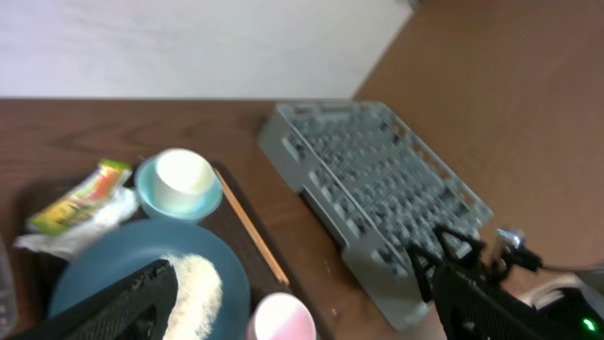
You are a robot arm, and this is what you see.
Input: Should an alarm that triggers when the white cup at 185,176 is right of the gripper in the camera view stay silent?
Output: yes
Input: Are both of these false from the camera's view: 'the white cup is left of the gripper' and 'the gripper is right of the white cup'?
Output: no
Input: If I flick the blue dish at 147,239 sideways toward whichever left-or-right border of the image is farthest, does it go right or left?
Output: right
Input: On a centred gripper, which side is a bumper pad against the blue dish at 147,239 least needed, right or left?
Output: right
